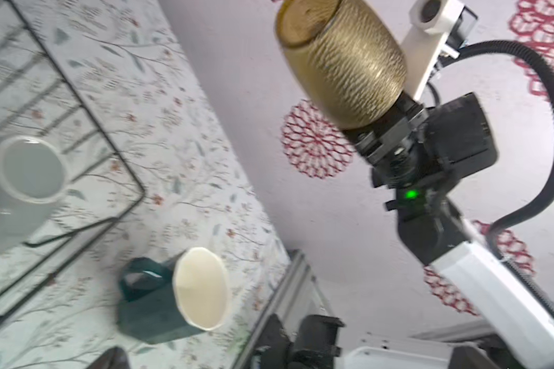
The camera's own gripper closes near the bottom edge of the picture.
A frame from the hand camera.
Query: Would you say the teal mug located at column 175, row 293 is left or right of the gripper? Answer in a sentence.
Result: I'm going with left.
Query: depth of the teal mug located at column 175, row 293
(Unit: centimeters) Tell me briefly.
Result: About 34.6 centimeters from the camera.
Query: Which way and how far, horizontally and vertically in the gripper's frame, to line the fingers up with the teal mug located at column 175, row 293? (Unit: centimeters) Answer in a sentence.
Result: Go 11.3 centimeters to the left and 17.2 centimeters down.
